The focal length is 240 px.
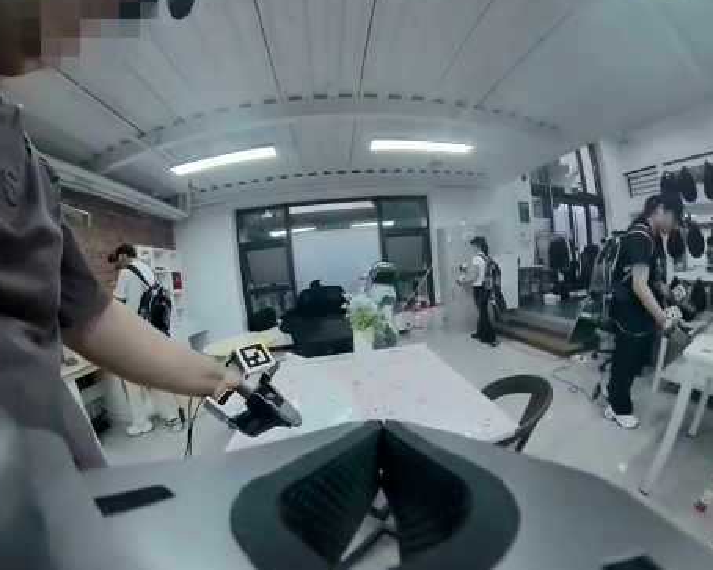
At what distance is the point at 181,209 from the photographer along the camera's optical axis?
11.773 ft

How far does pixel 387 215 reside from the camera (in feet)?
14.25

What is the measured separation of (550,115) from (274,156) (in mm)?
3569

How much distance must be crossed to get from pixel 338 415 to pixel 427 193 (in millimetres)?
4323

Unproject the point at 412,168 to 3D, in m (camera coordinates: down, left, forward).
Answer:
(-2.047, -0.933, 3.887)

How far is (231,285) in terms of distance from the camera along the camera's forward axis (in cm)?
391.4

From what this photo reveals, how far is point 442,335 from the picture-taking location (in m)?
3.77

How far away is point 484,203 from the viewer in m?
4.21

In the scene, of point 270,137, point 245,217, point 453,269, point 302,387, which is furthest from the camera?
point 245,217

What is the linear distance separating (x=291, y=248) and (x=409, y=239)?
2169 mm

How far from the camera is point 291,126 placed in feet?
8.05

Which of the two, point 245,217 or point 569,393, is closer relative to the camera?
point 569,393

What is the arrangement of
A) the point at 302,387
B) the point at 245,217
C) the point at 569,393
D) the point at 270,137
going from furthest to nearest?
the point at 245,217 → the point at 270,137 → the point at 569,393 → the point at 302,387

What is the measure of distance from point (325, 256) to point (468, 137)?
2.96 meters

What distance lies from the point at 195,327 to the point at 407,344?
340.9cm

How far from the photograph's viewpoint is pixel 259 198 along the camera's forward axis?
13.166 ft

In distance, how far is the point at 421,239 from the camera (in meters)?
4.40

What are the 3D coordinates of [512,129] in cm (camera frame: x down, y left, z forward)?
(-187.8, -176.2, 219.0)

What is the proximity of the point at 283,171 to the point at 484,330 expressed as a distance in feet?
12.87

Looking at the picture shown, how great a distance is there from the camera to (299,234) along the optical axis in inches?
167.31

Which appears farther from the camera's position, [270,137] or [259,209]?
[259,209]

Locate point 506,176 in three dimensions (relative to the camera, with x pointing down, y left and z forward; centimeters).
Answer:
(-200.3, -261.5, 359.2)

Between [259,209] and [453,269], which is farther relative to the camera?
[259,209]
